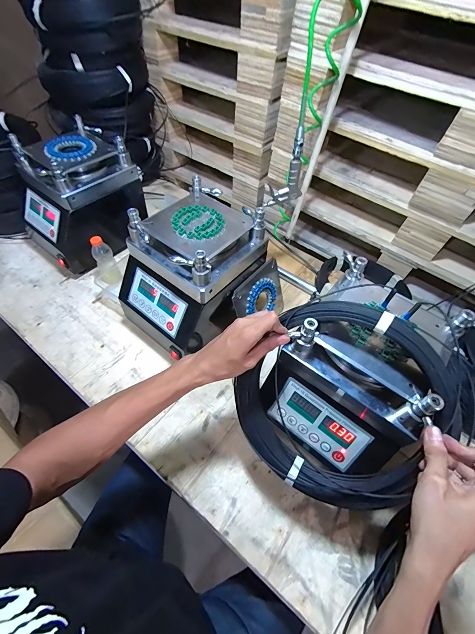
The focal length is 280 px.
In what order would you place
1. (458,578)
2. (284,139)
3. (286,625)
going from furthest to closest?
(284,139)
(286,625)
(458,578)

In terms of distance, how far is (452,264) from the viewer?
79.9cm

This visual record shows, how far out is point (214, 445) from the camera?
0.580m

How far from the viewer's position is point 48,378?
1.559 metres

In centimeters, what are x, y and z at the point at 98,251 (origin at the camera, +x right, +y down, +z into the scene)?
(-36.5, -17.1, 74.0)

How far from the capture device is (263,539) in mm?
496

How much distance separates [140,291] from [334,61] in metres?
0.671

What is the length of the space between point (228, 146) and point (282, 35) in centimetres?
40.6

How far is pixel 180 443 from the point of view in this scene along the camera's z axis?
0.580m

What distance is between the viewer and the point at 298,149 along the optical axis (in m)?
0.622

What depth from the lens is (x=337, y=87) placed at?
65.5cm

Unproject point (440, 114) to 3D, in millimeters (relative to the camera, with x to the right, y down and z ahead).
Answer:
(556, -555, 775)

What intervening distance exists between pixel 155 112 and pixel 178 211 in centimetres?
74.6

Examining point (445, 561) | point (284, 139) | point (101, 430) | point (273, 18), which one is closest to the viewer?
point (445, 561)

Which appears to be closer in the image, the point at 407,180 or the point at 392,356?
the point at 392,356

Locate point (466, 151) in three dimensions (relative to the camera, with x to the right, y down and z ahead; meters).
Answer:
(0.509, -0.370, 0.630)

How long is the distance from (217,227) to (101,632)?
1.794 ft

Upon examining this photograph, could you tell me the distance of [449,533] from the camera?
0.872ft

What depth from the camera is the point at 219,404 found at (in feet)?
2.076

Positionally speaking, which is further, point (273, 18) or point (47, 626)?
point (273, 18)

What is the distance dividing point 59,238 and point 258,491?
78.2 cm

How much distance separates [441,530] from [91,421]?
0.404 m
